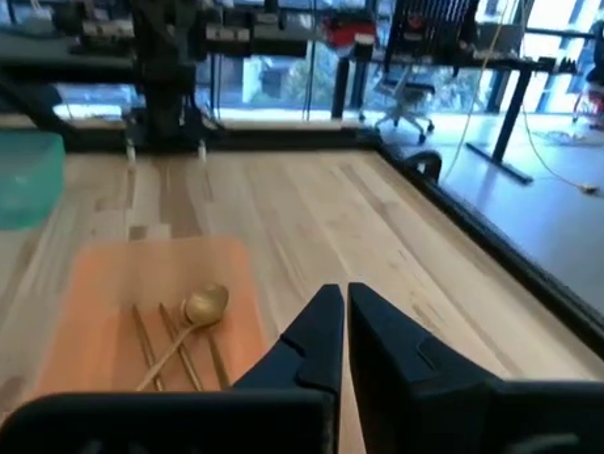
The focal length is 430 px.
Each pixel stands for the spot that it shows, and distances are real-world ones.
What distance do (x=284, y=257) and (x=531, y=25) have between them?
15.059 ft

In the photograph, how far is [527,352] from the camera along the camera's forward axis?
37.4 cm

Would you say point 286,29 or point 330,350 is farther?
point 286,29

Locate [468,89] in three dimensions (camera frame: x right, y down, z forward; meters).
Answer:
(1.463, -1.204, 3.731)

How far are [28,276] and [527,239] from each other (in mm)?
2452

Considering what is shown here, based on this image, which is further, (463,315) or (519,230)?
(519,230)

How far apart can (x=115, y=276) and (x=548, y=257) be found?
91.74 inches

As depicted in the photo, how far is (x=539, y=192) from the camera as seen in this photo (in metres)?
2.90

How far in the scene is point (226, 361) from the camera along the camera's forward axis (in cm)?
33.2

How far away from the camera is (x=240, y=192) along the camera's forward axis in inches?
23.10

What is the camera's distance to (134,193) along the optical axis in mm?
552

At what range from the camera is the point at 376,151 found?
0.78 meters

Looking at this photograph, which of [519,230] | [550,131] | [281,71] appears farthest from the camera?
[550,131]

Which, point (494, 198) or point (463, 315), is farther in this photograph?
point (494, 198)

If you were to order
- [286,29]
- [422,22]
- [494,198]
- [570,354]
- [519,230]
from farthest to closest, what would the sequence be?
1. [494,198]
2. [519,230]
3. [422,22]
4. [286,29]
5. [570,354]

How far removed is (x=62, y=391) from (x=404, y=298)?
0.989 feet

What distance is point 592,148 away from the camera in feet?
12.48

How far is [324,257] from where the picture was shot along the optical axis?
0.47 meters

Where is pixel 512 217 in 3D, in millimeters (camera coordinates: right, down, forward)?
(1273, -59, 2555)

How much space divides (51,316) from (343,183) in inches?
16.68

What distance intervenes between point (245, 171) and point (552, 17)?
4.59 metres

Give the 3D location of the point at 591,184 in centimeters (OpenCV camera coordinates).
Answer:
(210.5, -30.9, 306.3)

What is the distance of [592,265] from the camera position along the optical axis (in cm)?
215.1
